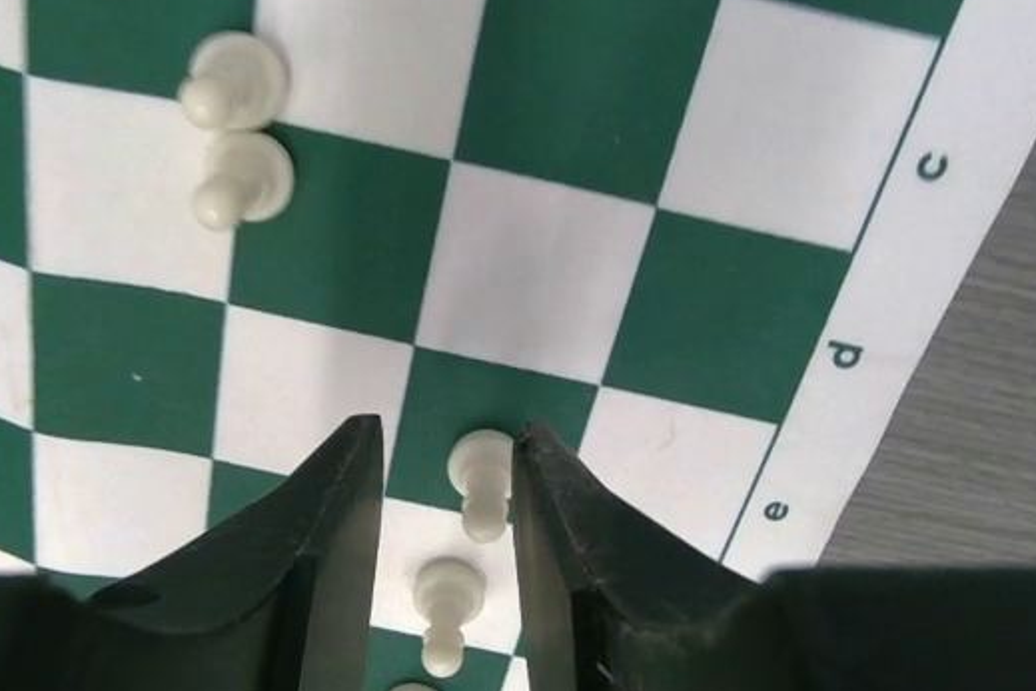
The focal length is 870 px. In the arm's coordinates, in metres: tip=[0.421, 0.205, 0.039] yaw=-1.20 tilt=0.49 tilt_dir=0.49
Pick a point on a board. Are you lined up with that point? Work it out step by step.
Board: pixel (677, 74)
Spot straight below the gripper: (449, 377)
Error right in the picture ~ 0.039 m
Error up in the picture ~ 0.059 m
Picture right, in the arm's axes = (cos(yaw), sin(yaw)) = (cos(-1.20), sin(-1.20)) = (0.362, -0.932)
Picture up, in the arm's axes = (-sin(yaw), cos(yaw)) = (0.932, 0.362)
Move = error right * picture right + error up * picture up = 0.039 * (0.362, -0.932) + 0.059 * (0.932, 0.362) = (0.069, -0.015) m
New position = tip + move = (0.421, 0.205) + (0.069, -0.015) = (0.490, 0.190) m
Length of the move = sqrt(0.069**2 + (-0.015)**2) = 0.071 m
Lined up (within 0.02 m)? 0.071 >= 0.02, so no
